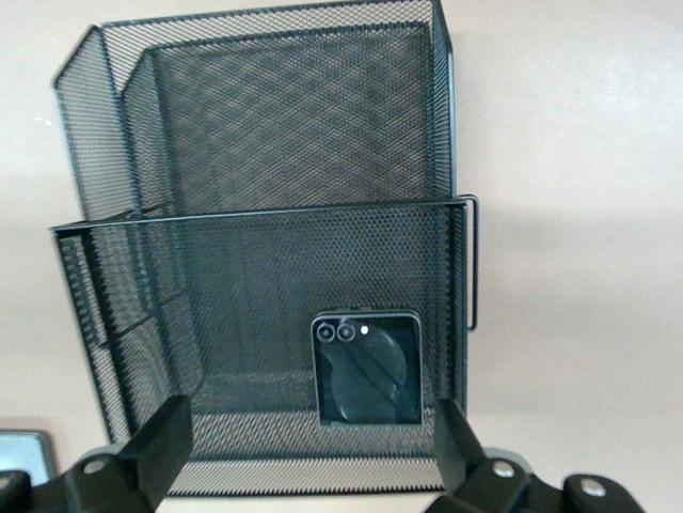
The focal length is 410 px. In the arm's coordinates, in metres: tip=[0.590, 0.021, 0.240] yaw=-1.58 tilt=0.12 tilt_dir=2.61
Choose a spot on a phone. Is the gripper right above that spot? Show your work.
Phone: at (366, 350)
Going straight down, the gripper lands at: (334, 316)
Offset right in the image ≈ 0.020 m
Offset up in the image ≈ -0.023 m
Image right, in the arm's axes = (cos(yaw), sin(yaw)) = (cos(-1.58), sin(-1.58)) = (-0.009, -1.000)
Image up, in the arm's axes = (-sin(yaw), cos(yaw)) = (1.000, -0.009)
Move = offset right × image right + offset up × image up = 0.020 × (-0.009, -1.000) + (-0.023) × (1.000, -0.009) = (-0.023, -0.020) m
New position = tip + move = (0.590, 0.021) + (-0.023, -0.020) = (0.567, 0.001) m
Length of the move = √((-0.023)² + (-0.020)²) = 0.030 m
Lined up (within 0.02 m)? 0.030 ≥ 0.02, so no
